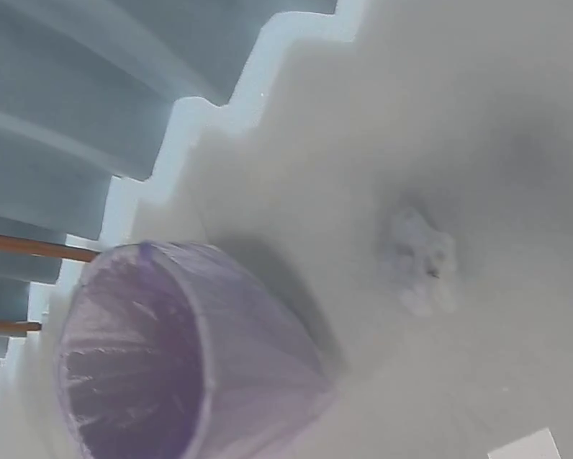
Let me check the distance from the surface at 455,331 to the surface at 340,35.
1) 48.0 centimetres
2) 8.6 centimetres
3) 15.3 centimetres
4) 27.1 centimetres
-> 1)
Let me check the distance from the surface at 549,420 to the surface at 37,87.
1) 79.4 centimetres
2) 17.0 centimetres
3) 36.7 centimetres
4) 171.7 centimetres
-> 1)
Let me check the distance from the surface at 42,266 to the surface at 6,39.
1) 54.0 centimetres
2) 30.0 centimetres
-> 1)
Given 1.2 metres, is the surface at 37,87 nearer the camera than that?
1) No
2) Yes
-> 2)
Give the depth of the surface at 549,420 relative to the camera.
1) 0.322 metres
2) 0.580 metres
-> 1)
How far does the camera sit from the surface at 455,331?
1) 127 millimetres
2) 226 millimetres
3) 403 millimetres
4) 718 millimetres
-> 3)
